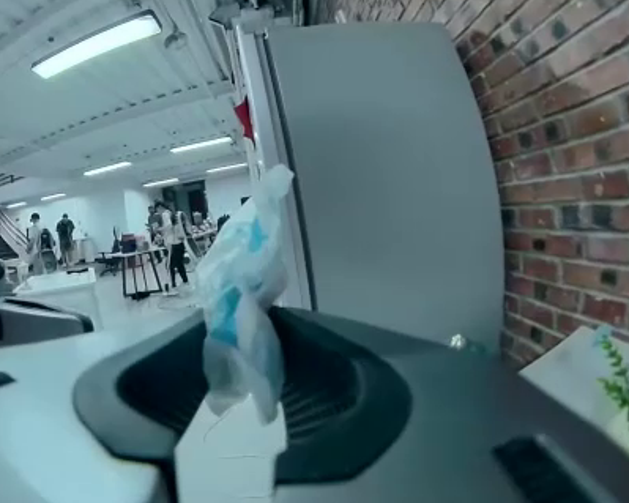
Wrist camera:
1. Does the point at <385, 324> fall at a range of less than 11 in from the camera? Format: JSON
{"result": false}
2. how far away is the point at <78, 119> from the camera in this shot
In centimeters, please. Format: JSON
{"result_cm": 193}
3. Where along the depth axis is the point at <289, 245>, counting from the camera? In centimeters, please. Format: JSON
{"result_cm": 45}
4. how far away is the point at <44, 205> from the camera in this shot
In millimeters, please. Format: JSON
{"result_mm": 2532}
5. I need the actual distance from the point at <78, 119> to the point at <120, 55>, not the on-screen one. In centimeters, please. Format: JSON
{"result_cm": 165}
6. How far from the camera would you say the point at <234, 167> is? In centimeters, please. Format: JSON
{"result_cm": 338}
